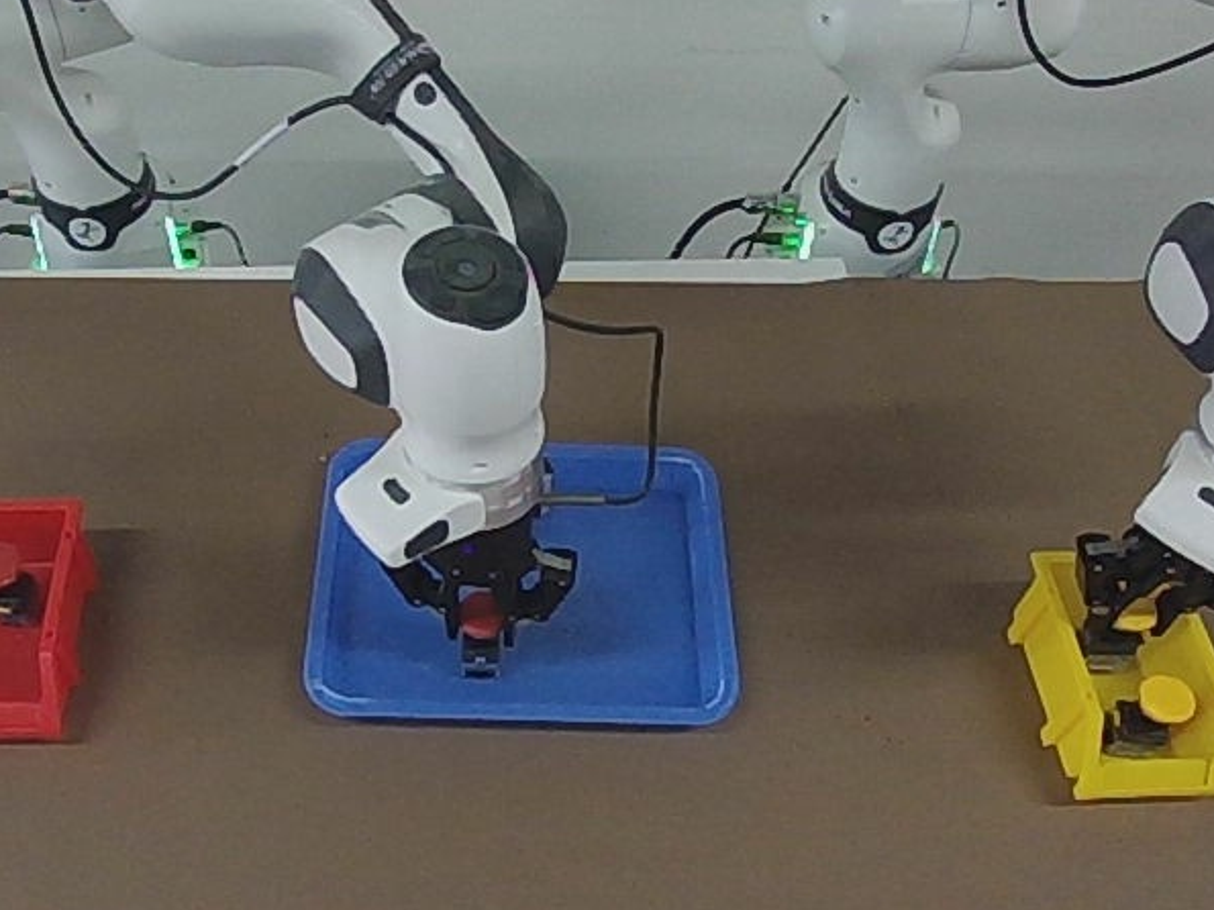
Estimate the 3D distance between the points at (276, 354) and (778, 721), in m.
0.568
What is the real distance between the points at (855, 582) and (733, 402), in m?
0.211
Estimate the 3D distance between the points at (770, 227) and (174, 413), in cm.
72.6
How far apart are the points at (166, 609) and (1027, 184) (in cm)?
159.4
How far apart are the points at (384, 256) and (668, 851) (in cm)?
47.9
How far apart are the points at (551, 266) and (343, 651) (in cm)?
36.5
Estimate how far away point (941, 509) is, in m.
1.085
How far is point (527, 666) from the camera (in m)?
0.991
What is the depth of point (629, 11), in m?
1.698
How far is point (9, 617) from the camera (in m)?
0.990
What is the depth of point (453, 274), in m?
0.666
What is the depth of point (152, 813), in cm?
91.7
